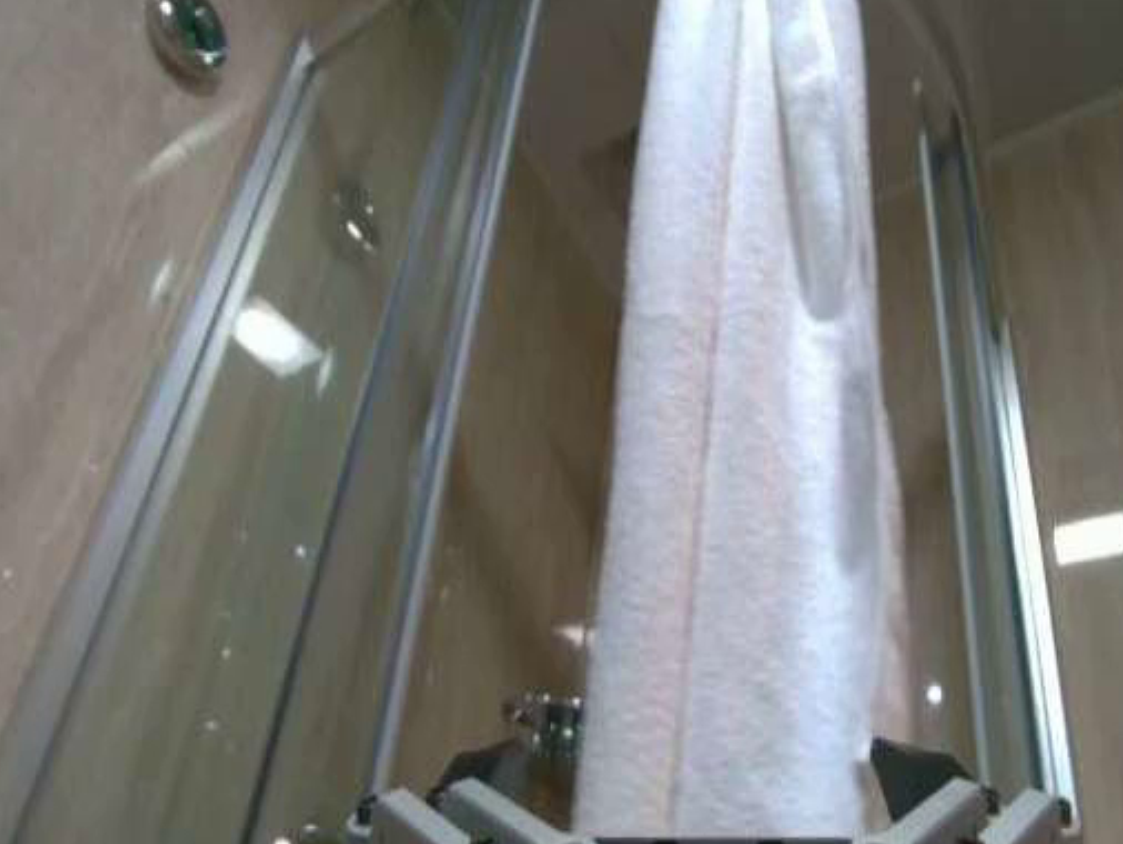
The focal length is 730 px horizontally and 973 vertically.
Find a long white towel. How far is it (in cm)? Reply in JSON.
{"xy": [749, 640], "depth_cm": 39.5}
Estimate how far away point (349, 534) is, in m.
0.569
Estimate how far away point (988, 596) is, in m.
0.713
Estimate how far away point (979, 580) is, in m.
0.714
